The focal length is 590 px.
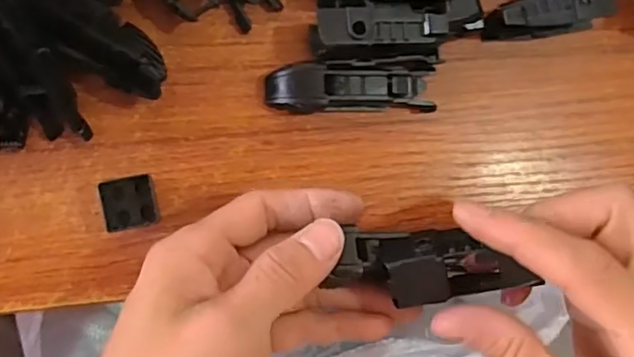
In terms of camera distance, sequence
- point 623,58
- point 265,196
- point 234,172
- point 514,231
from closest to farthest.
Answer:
point 514,231
point 265,196
point 234,172
point 623,58

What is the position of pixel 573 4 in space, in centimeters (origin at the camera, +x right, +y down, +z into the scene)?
(10.9, -7.4, 25.1)

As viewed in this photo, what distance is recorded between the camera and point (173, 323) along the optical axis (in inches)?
7.05

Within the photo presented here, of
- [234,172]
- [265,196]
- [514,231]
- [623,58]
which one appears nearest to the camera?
[514,231]

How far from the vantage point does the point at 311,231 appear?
0.205 m

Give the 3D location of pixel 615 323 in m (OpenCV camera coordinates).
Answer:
(0.088, 0.042, 0.173)

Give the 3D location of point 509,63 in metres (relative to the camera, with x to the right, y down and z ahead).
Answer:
(0.088, -0.052, 0.269)

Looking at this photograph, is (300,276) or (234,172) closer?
(300,276)

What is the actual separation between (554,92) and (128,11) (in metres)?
0.191

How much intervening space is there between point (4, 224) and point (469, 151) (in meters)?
0.197

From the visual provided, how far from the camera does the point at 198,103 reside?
9.69 inches

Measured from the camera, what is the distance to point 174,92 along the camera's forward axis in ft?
0.802

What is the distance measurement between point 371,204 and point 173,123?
91 millimetres

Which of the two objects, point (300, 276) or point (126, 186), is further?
point (126, 186)

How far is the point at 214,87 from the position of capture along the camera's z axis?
247 millimetres

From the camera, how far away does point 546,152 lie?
0.899 ft

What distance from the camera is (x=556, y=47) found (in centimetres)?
27.3

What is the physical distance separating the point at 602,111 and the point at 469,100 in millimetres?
67

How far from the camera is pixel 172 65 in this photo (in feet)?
0.798

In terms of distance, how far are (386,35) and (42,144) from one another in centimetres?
14.4

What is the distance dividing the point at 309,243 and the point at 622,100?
0.578 feet

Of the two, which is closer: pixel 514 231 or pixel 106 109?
pixel 514 231

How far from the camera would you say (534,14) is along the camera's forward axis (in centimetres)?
24.7
